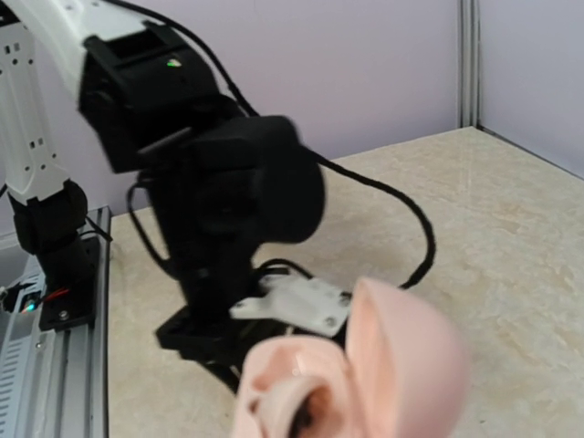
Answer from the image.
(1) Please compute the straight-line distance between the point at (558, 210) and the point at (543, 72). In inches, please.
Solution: 10.9 inches.
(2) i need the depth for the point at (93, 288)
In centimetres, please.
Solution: 55.9 centimetres.
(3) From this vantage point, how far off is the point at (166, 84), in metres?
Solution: 0.275 metres.
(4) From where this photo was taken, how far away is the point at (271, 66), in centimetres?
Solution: 77.7 centimetres.
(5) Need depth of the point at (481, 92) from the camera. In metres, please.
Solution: 0.898 metres.
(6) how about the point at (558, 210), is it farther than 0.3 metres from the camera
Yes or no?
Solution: Yes.
